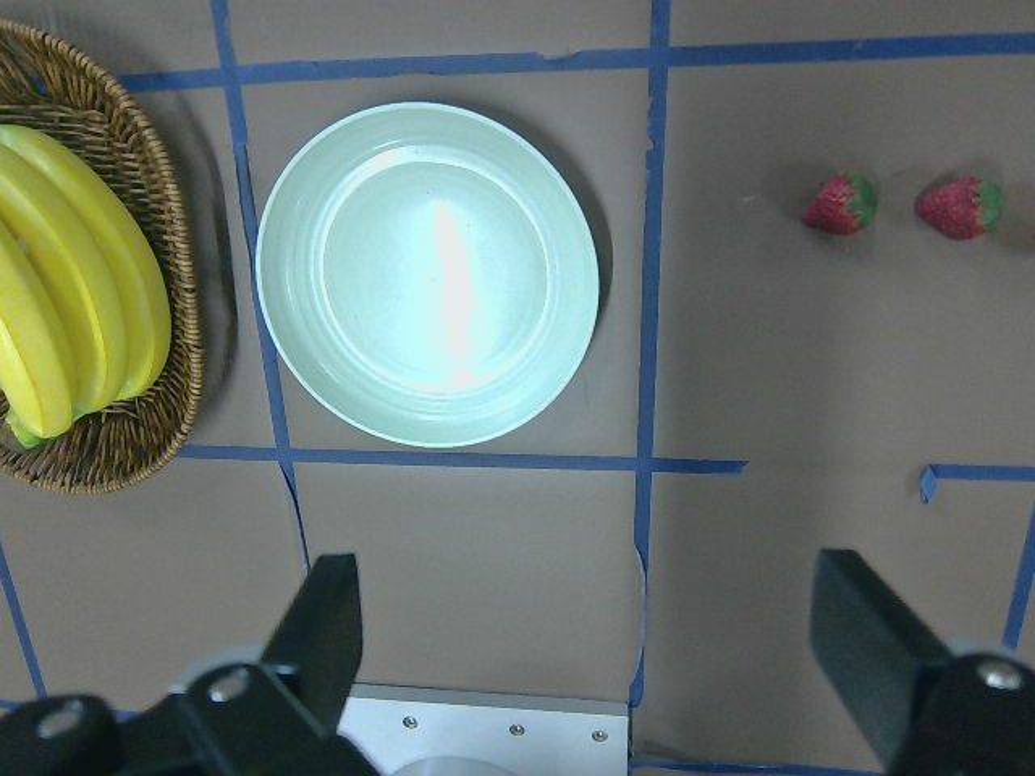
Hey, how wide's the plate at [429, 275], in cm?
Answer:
19.6 cm
